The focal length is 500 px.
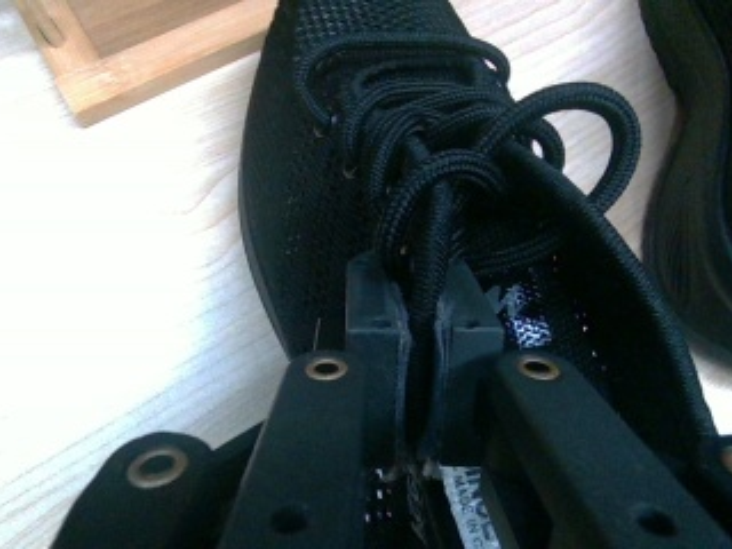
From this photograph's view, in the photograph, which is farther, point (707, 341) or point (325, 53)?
point (707, 341)

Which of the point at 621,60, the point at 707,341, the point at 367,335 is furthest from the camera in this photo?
the point at 621,60

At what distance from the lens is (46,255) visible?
189 mm

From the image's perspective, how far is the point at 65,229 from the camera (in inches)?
7.60

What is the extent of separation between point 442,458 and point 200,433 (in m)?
0.114

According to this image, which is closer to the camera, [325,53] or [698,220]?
[325,53]

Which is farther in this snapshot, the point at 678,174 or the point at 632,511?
the point at 678,174

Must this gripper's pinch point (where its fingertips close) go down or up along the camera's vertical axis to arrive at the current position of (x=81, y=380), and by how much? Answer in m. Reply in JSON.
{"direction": "down", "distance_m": 0.030}

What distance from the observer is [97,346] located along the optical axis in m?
0.179

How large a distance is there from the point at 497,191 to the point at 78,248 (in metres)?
0.166

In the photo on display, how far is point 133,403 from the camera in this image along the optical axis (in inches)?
6.80

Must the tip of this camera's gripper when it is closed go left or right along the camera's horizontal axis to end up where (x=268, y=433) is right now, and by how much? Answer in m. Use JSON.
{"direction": "left", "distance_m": 0.019}

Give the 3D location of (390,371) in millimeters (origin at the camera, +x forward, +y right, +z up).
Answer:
(80, 4, -16)

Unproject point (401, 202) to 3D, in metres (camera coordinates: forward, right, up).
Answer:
(0.093, 0.007, 0.014)

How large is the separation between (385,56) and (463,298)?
9.9cm

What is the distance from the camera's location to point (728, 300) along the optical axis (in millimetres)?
167

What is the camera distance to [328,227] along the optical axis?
14.0 centimetres

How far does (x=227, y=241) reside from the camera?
0.643 ft

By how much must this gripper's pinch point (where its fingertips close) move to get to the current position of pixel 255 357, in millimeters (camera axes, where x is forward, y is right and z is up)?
(67, -48, -23)

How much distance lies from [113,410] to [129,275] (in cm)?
5.0

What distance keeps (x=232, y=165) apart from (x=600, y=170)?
0.521 feet

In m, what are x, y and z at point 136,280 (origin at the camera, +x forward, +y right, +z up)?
(0.188, -0.088, -0.002)

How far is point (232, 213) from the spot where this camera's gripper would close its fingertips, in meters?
0.111

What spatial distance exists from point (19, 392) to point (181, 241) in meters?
0.077

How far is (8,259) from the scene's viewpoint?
187 mm

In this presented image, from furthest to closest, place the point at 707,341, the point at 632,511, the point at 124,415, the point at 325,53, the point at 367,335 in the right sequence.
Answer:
the point at 707,341 → the point at 124,415 → the point at 325,53 → the point at 367,335 → the point at 632,511

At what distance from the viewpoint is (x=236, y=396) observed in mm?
176
